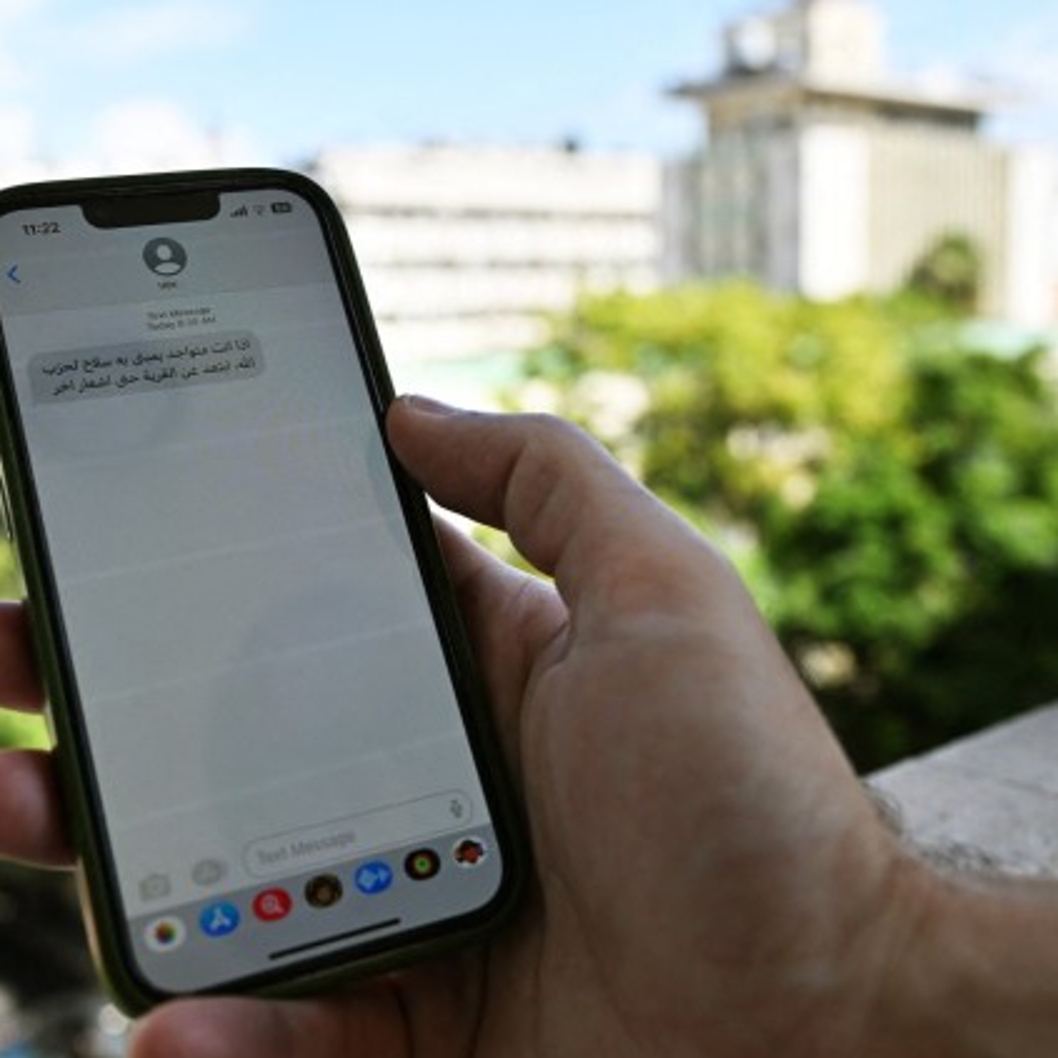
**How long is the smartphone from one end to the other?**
Roughly 14.3 cm.

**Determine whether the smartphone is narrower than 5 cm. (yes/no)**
no

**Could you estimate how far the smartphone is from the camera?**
The smartphone sits about 44.9 cm away.

